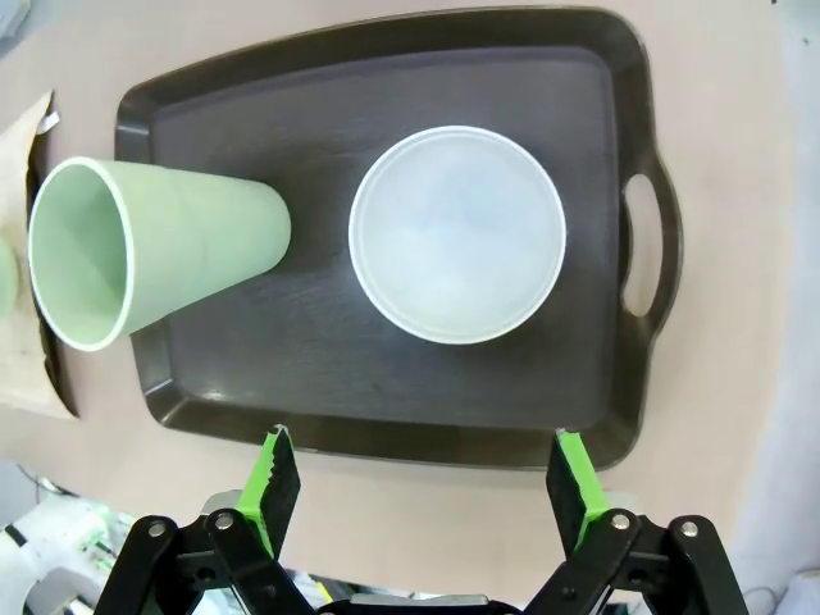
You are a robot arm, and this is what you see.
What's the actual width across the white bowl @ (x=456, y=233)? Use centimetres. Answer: Approx. 11.5 cm
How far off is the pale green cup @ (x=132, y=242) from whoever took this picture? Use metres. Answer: Approx. 0.157 m
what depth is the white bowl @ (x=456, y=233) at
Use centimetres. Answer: Approx. 28.2 cm
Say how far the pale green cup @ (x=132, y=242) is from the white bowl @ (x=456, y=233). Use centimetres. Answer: Approx. 18.6 cm
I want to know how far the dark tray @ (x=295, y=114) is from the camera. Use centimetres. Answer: Approx. 29.4 cm
